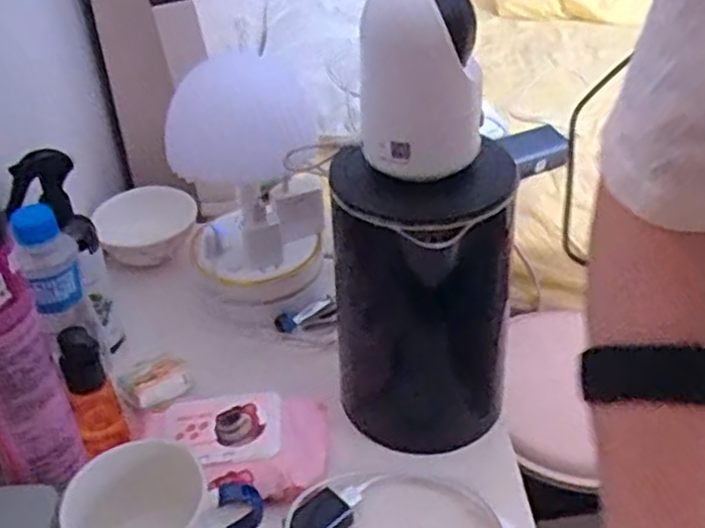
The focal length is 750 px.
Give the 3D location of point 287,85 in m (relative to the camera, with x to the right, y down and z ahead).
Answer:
(-0.082, -0.224, 0.931)

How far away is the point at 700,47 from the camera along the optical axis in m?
0.28

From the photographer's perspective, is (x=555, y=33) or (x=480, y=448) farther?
(x=555, y=33)

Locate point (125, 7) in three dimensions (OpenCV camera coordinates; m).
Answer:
(-0.306, -0.346, 0.986)

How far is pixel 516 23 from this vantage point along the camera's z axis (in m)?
1.48

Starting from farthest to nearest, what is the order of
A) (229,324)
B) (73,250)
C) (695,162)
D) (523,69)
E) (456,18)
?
(523,69)
(229,324)
(73,250)
(456,18)
(695,162)

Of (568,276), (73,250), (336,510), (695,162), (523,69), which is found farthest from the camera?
(523,69)

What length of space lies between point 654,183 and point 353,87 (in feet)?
2.65

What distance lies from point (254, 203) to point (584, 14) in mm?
1087

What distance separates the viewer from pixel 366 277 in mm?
604

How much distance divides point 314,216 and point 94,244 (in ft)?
0.72

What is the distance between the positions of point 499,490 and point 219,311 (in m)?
0.30

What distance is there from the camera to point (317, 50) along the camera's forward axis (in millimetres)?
1117

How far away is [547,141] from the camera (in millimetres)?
1028

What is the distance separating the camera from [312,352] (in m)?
0.70

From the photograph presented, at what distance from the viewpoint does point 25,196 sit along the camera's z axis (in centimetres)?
61.6

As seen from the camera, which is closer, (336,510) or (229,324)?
(336,510)

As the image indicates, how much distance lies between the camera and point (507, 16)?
1498 millimetres

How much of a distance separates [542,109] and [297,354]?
66.2 cm

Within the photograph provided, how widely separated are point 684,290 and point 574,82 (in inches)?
39.61

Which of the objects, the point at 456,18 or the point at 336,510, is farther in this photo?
the point at 336,510

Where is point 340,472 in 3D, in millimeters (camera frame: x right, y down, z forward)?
(-9, 160, 580)

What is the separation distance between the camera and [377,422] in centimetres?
62.0
